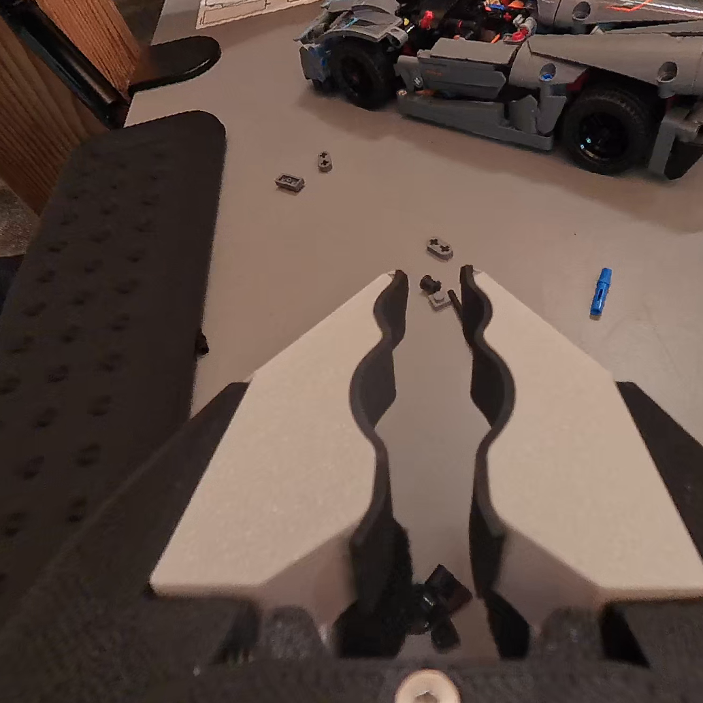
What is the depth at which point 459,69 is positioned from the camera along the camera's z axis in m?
0.282

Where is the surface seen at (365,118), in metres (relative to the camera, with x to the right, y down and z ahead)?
(0.014, -0.152, 0.350)

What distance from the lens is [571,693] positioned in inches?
1.93

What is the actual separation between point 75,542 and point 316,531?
0.029m

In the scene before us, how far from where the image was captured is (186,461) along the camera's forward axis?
8.4 cm

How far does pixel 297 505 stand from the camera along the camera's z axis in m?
0.075

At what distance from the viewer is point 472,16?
0.309m

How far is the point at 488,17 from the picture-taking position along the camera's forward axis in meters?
0.301

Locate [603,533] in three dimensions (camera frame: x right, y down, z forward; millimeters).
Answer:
(33, 23, 66)

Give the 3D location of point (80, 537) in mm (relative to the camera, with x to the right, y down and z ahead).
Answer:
(-32, 23, 76)

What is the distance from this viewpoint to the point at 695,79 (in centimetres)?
20.5

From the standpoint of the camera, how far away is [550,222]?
25.9 cm

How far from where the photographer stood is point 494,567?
0.242ft
